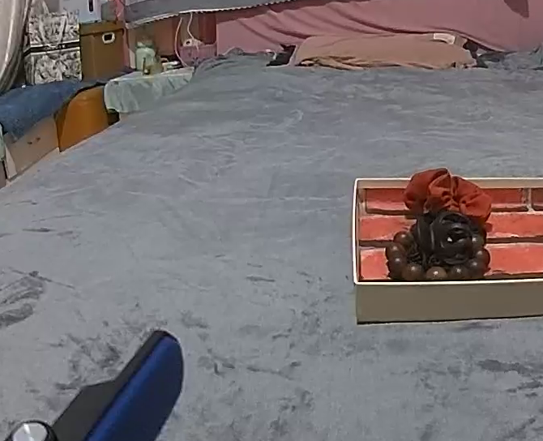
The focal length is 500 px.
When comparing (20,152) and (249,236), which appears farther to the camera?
(20,152)

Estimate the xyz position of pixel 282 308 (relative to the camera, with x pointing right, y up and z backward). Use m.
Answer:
(0.008, -0.071, -0.403)

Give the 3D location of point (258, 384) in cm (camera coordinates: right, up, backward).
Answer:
(-1.1, -10.9, -32.2)

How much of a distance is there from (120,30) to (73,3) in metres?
0.279

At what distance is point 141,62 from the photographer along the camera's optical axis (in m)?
2.206

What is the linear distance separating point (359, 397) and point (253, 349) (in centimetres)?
9.0

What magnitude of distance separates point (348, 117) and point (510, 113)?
1.171 ft

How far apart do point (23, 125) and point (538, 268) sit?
1790mm

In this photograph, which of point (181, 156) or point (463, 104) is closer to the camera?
point (181, 156)

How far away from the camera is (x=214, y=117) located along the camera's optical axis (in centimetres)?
106.1

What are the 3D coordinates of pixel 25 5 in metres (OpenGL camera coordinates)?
(-1.130, 0.894, -1.864)

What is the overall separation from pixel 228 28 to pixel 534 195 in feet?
5.794

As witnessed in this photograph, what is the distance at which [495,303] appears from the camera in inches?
13.71

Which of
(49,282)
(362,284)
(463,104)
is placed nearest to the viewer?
(362,284)

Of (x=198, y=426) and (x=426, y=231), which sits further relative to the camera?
(x=426, y=231)

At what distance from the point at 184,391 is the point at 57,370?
105 millimetres

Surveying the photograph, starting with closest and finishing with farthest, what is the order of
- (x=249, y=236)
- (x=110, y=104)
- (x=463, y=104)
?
1. (x=249, y=236)
2. (x=463, y=104)
3. (x=110, y=104)

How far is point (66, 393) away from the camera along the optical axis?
1.049ft

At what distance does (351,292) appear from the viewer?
0.415m

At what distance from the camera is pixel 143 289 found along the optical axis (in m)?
0.445

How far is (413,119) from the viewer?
37.74 inches

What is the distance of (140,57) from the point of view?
2224 mm

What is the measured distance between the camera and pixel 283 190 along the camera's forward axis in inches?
25.64
